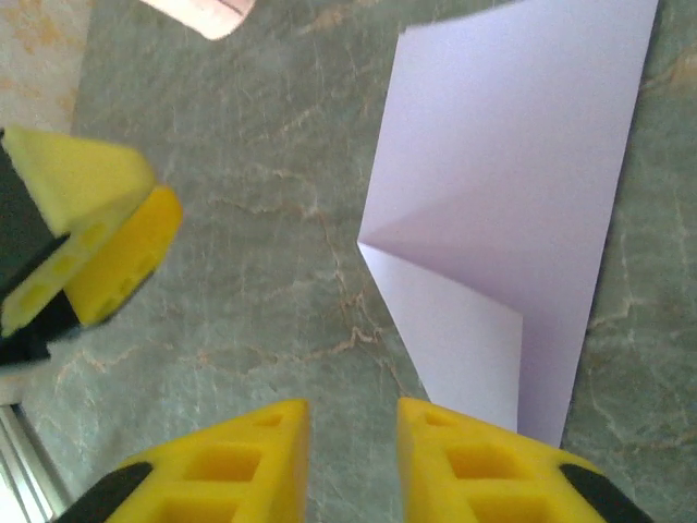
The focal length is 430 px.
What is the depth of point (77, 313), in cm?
16.9
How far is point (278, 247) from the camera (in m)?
0.230
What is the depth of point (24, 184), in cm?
11.5
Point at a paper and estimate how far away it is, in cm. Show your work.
Location: (509, 108)
Opposite edges: (373, 171), (608, 223)
Size in pixels = sqrt((608 - 373)^2 + (223 - 171)^2) = 241 px
Physical size: about 9.6 cm
Distance = focal length * physical size / size in pixels = 430 * 9.6 / 241 = 17.1 cm
